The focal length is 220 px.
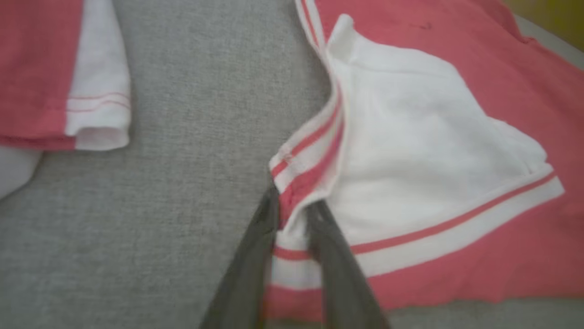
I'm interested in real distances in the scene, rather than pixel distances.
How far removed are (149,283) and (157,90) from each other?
0.079 metres

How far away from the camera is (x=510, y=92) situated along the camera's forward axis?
6.51 inches

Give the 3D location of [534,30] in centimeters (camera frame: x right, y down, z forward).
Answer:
(31.4, -18.7, 26.6)

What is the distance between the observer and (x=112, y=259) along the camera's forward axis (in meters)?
0.076

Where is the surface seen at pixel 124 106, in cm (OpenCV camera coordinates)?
(-6.4, -2.6, 8.3)

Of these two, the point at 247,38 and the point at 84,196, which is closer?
the point at 84,196

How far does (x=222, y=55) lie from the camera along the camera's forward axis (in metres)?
0.112

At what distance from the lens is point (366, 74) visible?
4.83 inches

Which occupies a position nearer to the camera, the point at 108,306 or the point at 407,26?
the point at 108,306

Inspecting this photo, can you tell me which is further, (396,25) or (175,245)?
(396,25)

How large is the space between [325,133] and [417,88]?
60 millimetres

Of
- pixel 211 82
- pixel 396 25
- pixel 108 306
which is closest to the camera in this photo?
pixel 108 306

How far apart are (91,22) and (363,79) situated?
129 millimetres

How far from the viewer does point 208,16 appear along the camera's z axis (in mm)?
119

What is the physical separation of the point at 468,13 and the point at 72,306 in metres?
0.313

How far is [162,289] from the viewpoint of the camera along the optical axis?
78mm

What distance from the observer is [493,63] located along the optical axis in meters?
0.171

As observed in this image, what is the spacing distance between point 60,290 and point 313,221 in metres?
0.090

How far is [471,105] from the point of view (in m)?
0.117

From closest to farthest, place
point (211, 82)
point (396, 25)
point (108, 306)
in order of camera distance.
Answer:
point (108, 306) → point (211, 82) → point (396, 25)

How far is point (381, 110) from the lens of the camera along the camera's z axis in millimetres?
117

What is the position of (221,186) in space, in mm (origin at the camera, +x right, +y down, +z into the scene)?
(-29, 5, 92)

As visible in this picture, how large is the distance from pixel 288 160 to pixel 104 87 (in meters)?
0.078
